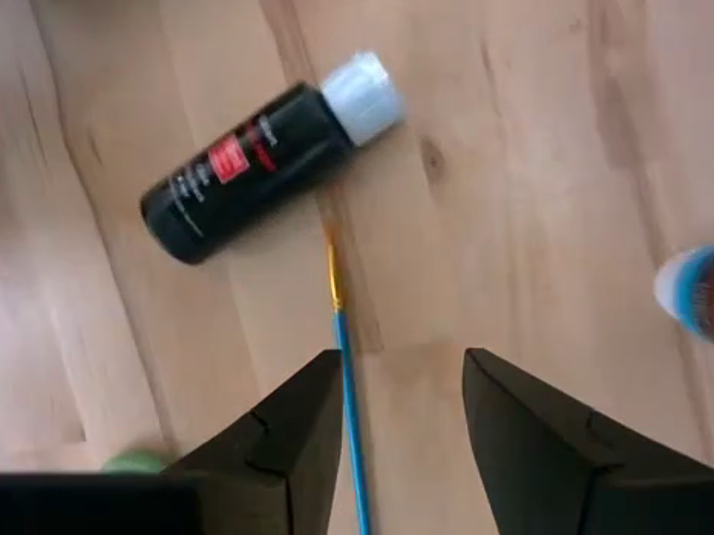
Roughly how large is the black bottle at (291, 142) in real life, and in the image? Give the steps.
Real span ≈ 9.7 cm
Edges: (157, 238), (386, 75)
Apparent span = √((386 - 157)² + (238 - 75)²) = 281 px
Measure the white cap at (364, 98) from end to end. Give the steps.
Real span ≈ 2.5 cm
Edges: (343, 66), (384, 129)
Apparent span = √((384 - 343)² + (129 - 66)²) = 75 px
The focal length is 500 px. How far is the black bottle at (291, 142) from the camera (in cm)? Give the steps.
Depth = focal length · real span / apparent span = 500 · 9.7 / 281 = 17.3 cm
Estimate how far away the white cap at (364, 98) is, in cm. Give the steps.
Depth = focal length · real span / apparent span = 500 · 2.5 / 75 = 16.7 cm
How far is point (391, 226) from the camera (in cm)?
19.4
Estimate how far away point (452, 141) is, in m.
0.187
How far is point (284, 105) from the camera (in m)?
0.168
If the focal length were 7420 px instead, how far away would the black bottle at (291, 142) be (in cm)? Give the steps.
Depth = focal length · real span / apparent span = 7420 · 9.7 / 281 = 256.1 cm
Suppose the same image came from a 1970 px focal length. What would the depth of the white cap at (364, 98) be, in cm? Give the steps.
Depth = focal length · real span / apparent span = 1970 · 2.5 / 75 = 65.7 cm
